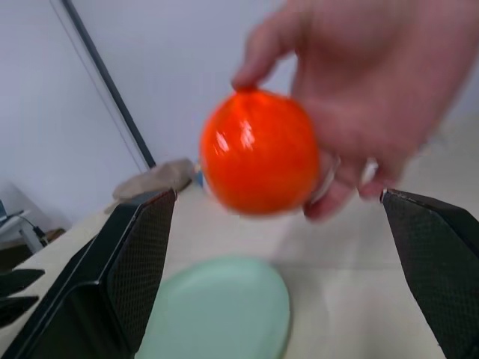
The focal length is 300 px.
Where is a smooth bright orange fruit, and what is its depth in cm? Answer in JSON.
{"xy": [258, 152], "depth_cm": 12.3}
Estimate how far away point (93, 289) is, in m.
0.06
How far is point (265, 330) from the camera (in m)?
0.25
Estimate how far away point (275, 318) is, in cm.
26.0
